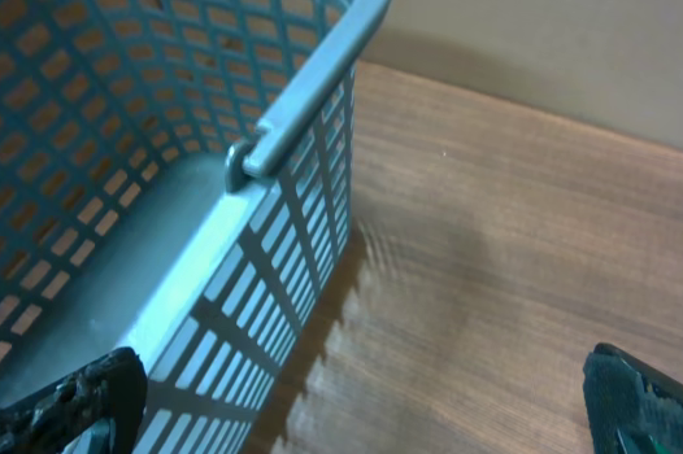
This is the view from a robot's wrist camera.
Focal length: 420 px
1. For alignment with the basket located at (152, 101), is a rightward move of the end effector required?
No
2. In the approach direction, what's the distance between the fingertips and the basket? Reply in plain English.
I'd say 34.8 cm.
